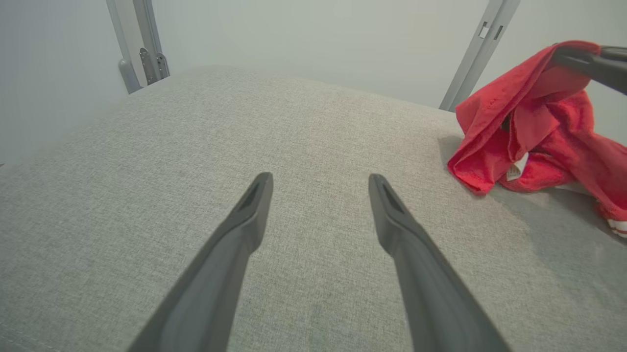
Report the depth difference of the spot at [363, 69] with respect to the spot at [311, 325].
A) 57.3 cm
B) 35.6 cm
A) 57.3 cm
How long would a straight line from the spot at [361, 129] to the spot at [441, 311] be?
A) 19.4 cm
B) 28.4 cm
B) 28.4 cm
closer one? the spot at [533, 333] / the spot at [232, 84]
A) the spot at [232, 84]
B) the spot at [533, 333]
B) the spot at [533, 333]
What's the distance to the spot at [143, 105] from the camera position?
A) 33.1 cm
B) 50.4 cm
A) 33.1 cm
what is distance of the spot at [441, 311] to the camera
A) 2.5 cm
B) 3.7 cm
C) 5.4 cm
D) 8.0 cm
C) 5.4 cm
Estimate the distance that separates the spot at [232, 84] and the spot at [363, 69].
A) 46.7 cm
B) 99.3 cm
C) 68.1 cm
A) 46.7 cm
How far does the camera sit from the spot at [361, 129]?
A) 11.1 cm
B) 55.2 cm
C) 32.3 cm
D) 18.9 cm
C) 32.3 cm
